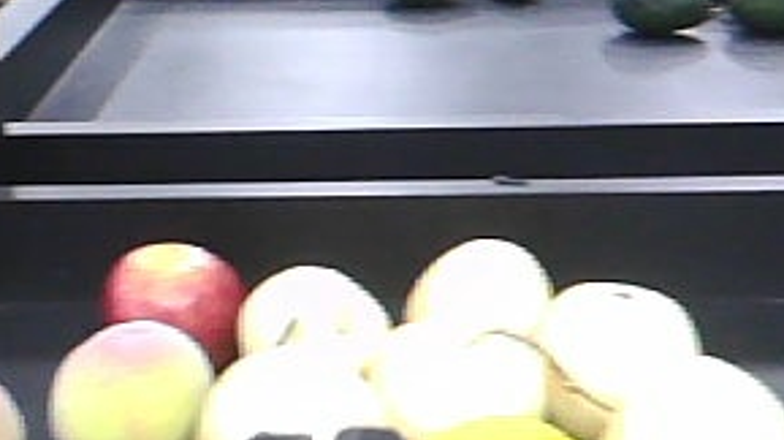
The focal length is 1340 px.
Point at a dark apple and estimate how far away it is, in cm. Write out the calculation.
Pixel: (177, 283)
Edges: (113, 267), (233, 318)
Apparent span = sqrt((233 - 113)^2 + (318 - 267)^2) = 130 px
Actual span: about 6.8 cm
Depth = focal length * actual span / apparent span = 1340 * 6.8 / 130 = 70.1 cm
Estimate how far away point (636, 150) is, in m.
0.87
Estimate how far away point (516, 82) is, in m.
1.19
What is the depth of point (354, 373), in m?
0.59
